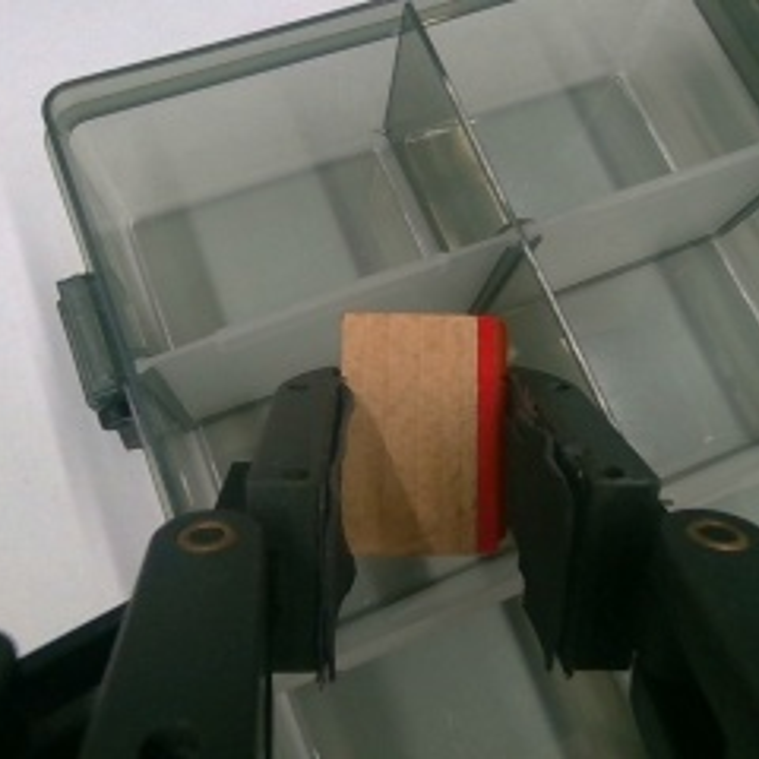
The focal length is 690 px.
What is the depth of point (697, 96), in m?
0.16
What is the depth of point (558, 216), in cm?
11.0
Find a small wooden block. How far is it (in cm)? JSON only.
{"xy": [425, 358], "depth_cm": 8.4}
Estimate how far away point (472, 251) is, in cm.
10.7
